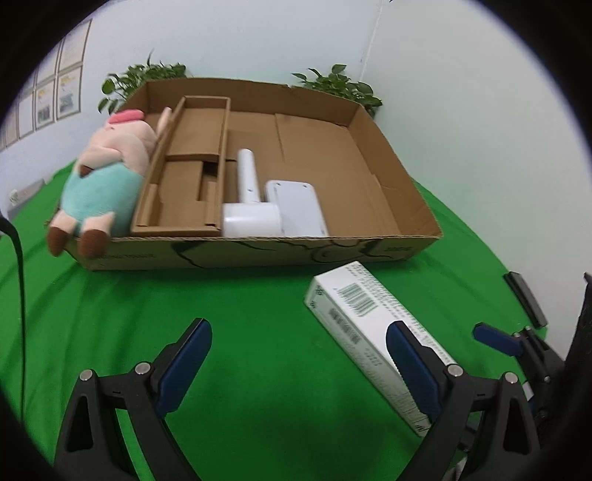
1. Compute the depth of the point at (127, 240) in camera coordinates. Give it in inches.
5.5
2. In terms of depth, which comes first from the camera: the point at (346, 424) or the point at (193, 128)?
point at (346, 424)
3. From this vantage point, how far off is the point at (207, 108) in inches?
11.1
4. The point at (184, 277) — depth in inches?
8.1
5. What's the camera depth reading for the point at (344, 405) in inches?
5.9
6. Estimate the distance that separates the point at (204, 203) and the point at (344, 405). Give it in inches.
8.9
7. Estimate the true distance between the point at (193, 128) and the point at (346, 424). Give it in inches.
14.8
